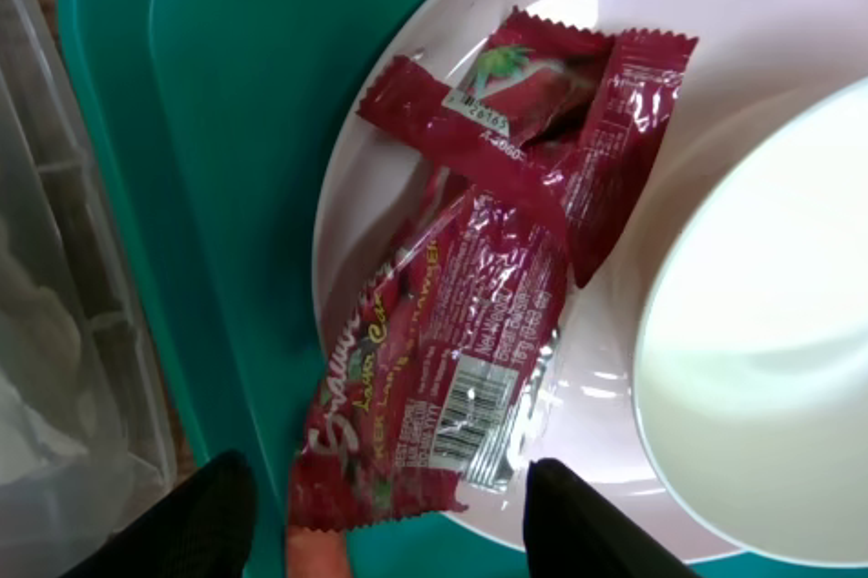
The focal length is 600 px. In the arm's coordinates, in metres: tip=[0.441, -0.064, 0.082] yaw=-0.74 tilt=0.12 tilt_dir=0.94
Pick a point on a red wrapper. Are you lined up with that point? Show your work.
Red wrapper: at (460, 303)
Going straight down, the gripper lands at: (391, 348)
Gap right in the image ≈ 0.017 m
Gap up in the image ≈ 0.006 m
Image right, in the arm's axes = (cos(yaw), sin(yaw)) = (cos(-0.74), sin(-0.74)) = (0.738, -0.674)
Image up, in the arm's axes = (-sin(yaw), cos(yaw)) = (0.674, 0.738)
Move = gap right * image right + gap up * image up = 0.017 * (0.738, -0.674) + 0.006 * (0.674, 0.738) = (0.017, -0.007) m
New position = tip + move = (0.441, -0.064) + (0.017, -0.007) = (0.458, -0.071) m
Distance to move = sqrt(0.017^2 + (-0.007)^2) = 0.018 m
Lined up (within 0.02 m)? 0.018 < 0.02, so yes
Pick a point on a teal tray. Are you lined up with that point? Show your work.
Teal tray: at (227, 33)
Going straight down, the gripper lands at: (391, 348)
Gap right in the image ≈ -0.044 m
Gap up in the image ≈ 0.070 m
Image right, in the arm's axes = (cos(yaw), sin(yaw)) = (cos(-0.74), sin(-0.74)) = (0.738, -0.674)
Image up, in the arm's axes = (-sin(yaw), cos(yaw)) = (0.674, 0.738)
Move = gap right * image right + gap up * image up = -0.044 * (0.738, -0.674) + 0.070 * (0.674, 0.738) = (0.015, 0.081) m
New position = tip + move = (0.441, -0.064) + (0.015, 0.081) = (0.456, 0.017) m
Distance to move = sqrt(0.015^2 + 0.081^2) = 0.082 m
Lined up (within 0.02 m)? 0.082 >= 0.02, so no
